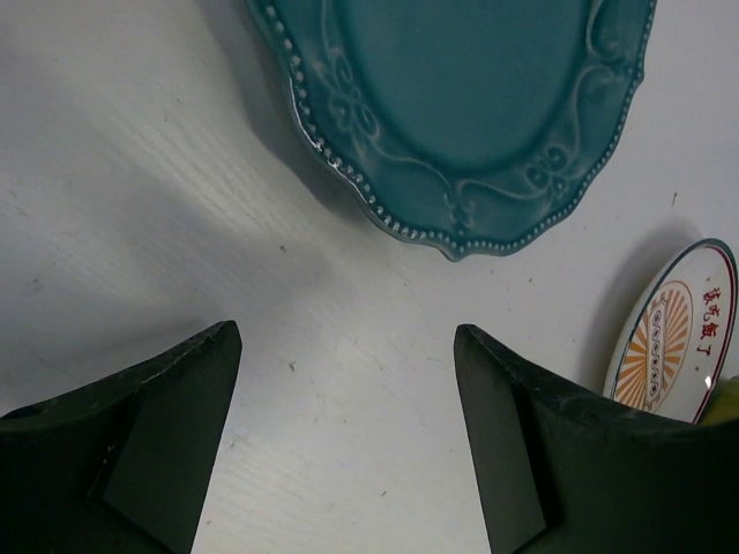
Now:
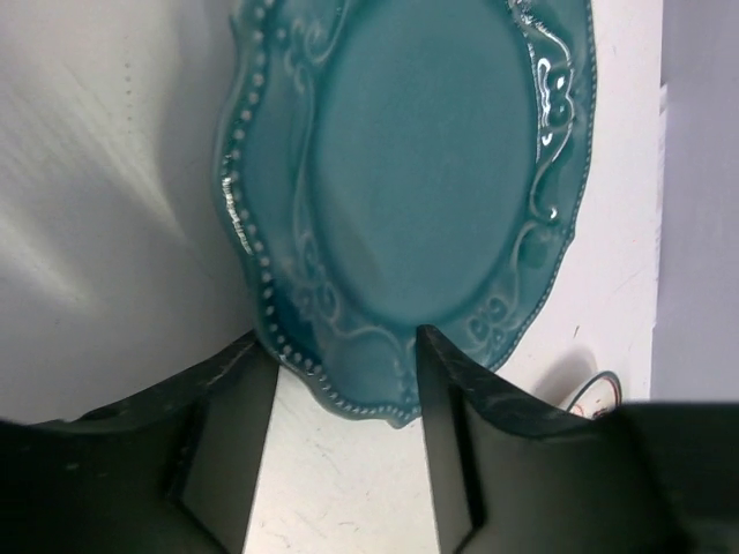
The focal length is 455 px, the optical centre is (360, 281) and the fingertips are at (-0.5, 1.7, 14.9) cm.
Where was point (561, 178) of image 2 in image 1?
[622, 11]
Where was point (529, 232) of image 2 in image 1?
[588, 75]
